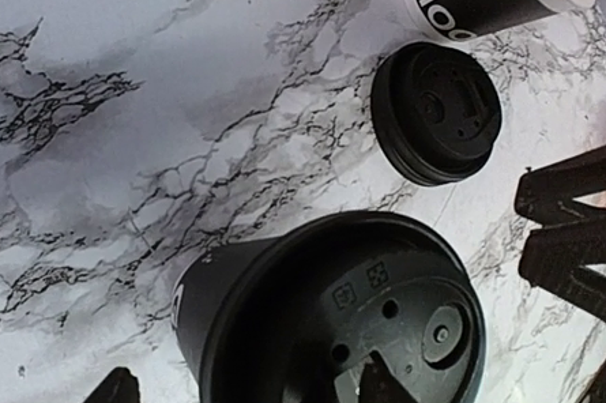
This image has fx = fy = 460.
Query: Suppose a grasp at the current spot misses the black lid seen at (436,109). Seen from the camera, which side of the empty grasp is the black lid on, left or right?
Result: right
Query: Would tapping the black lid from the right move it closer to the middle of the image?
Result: yes
